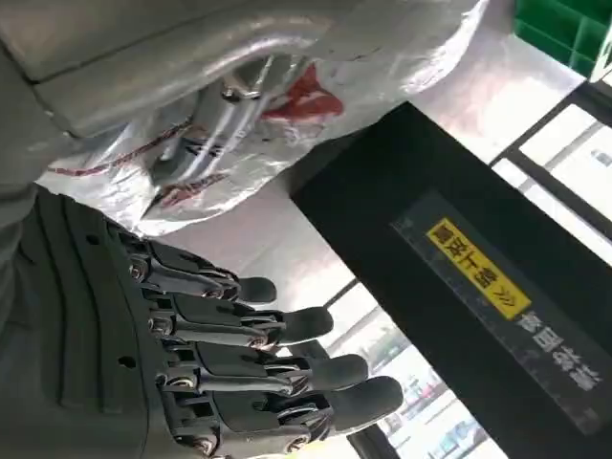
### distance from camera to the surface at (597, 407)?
11.0 in.

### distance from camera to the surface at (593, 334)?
11.6 in.

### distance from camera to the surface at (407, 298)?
14.0 in.

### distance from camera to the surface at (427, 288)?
13.8 in.

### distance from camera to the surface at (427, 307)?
13.6 in.

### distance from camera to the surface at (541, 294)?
12.4 in.

